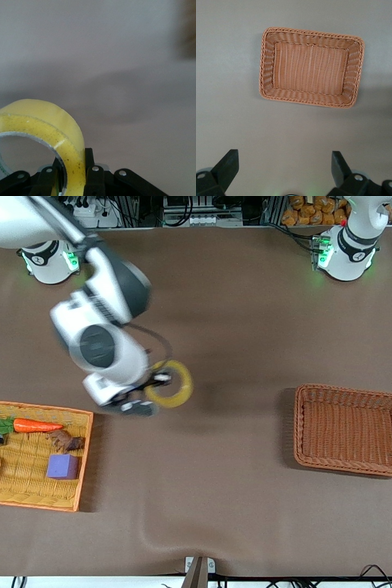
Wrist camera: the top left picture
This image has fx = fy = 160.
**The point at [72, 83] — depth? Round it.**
32cm

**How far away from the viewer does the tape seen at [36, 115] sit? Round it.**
12cm

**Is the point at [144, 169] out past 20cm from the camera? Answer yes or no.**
Yes

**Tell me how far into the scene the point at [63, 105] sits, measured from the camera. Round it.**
34cm

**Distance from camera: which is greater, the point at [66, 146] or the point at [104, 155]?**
The point at [104, 155]

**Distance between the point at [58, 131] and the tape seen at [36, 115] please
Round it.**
2cm

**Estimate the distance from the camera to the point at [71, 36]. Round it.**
29cm

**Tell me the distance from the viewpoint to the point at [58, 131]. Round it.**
12cm

